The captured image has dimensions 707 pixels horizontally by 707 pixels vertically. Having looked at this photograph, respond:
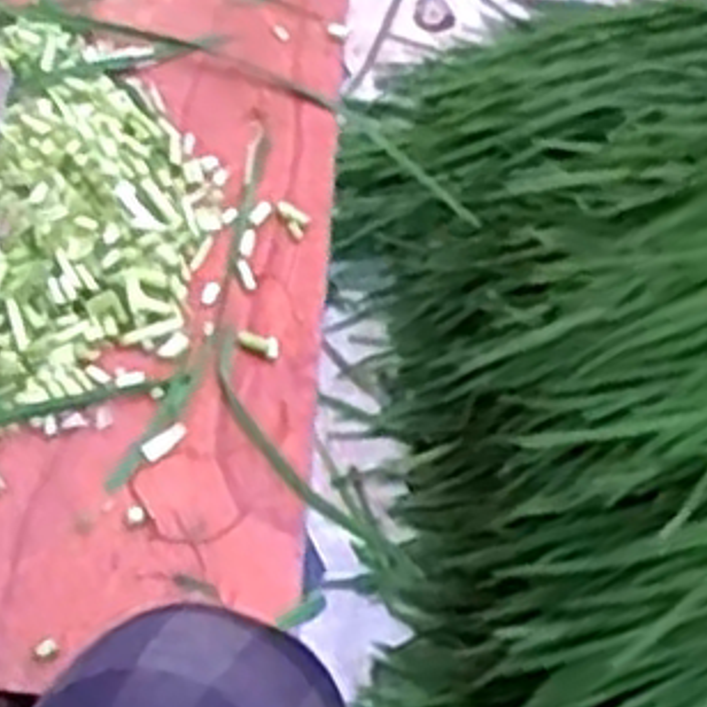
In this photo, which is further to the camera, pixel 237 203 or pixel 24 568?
pixel 237 203

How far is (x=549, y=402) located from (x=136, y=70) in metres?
0.32

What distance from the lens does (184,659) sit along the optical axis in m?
0.53

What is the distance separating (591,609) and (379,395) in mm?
318

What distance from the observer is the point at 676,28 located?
1.22 m

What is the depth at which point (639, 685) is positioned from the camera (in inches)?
32.38

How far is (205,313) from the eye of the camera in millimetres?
749

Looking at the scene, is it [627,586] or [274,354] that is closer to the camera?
[274,354]

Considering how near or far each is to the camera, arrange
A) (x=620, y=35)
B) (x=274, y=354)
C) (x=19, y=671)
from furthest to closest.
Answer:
(x=620, y=35)
(x=274, y=354)
(x=19, y=671)

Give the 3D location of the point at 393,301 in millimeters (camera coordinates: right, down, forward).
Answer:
(32, -42, 1184)

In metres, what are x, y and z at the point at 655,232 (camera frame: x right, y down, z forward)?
(0.190, -0.078, 0.945)

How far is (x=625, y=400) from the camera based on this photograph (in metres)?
0.87

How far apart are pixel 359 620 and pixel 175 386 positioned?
0.38 metres

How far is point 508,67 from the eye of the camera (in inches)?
50.72

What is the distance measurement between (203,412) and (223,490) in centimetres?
4.3

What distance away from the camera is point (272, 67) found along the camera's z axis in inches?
33.30

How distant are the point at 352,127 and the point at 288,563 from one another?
64.4 cm

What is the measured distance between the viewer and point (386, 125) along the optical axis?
1.28m

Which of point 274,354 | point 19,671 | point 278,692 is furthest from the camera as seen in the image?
point 274,354

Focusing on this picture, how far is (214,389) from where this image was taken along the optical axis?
722mm

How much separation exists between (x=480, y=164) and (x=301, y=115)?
1.324 ft

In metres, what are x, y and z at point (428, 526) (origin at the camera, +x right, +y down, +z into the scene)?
(0.053, 0.127, 1.095)

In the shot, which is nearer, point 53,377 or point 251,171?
point 53,377
